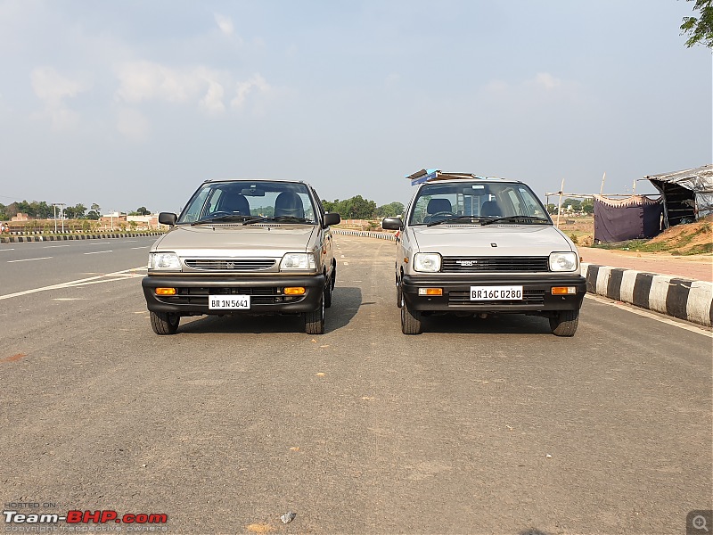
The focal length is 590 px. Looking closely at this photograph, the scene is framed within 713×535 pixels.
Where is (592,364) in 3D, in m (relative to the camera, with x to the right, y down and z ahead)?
(2.01, 0.82, 5.06)

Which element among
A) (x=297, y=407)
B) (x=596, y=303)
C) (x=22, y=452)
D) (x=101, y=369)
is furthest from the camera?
(x=596, y=303)

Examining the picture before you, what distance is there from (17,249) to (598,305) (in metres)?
21.9

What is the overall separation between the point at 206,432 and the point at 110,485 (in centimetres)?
72

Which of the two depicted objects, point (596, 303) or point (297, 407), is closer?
point (297, 407)

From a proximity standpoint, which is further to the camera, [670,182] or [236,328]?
[670,182]

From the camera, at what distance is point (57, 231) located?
59844 mm

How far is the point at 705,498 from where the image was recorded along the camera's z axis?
259cm

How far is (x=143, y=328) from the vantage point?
6512 millimetres

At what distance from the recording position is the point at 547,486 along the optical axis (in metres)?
2.70

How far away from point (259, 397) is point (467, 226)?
3402mm

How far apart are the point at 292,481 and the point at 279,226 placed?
4.27m

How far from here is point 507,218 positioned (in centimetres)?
672

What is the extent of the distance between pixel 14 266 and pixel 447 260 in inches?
488

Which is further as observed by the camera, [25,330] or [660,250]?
[660,250]

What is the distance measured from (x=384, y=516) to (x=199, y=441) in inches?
49.2

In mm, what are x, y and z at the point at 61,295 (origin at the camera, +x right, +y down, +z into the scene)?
(-4514, 430, 9102)

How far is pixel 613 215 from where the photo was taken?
26.3m

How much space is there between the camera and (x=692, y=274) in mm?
13047

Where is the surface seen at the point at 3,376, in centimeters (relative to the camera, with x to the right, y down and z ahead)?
(-265, 82, 446)

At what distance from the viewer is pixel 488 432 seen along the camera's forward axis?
337 cm

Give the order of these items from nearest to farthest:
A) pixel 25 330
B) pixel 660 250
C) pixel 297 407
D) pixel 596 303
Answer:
pixel 297 407 < pixel 25 330 < pixel 596 303 < pixel 660 250

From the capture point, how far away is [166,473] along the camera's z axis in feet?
9.16
